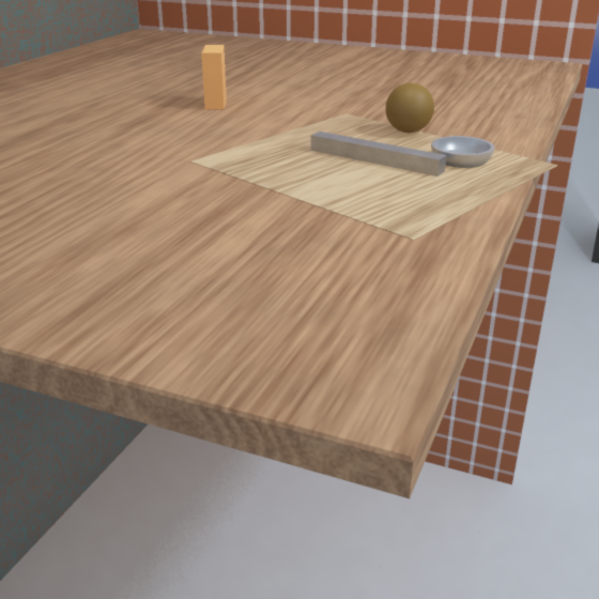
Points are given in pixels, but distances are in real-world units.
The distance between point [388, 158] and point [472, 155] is 8.5 cm.
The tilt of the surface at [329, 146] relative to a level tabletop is 90 degrees.
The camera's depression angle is 29 degrees.
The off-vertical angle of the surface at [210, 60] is 0 degrees.
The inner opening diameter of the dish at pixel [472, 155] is 5.8 cm.
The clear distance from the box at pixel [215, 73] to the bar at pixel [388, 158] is 19.8 cm.
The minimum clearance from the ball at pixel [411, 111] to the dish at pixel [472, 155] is 5.0 cm.
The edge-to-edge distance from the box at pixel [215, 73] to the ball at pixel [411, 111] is 22.1 cm.
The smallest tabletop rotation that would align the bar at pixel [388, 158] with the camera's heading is 57 degrees.
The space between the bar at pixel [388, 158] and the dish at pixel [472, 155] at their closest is 1.1 cm.
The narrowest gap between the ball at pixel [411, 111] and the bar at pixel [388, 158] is 7.7 cm.
